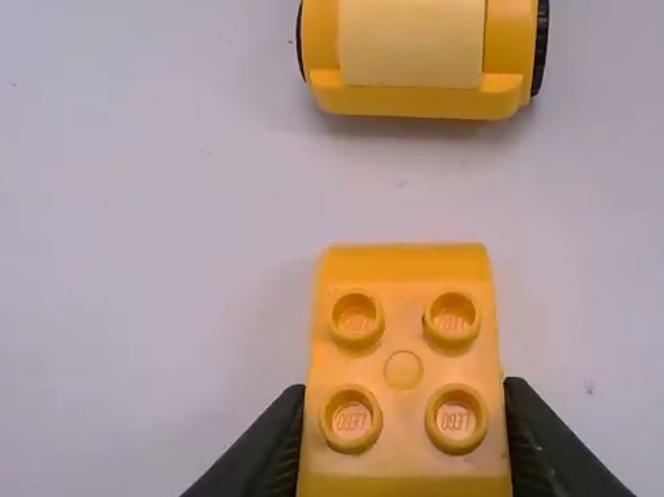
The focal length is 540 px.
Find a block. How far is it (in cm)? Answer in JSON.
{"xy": [405, 366], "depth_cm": 8.8}
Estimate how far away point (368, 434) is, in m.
0.080
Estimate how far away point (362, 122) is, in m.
0.146
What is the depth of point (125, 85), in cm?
16.2
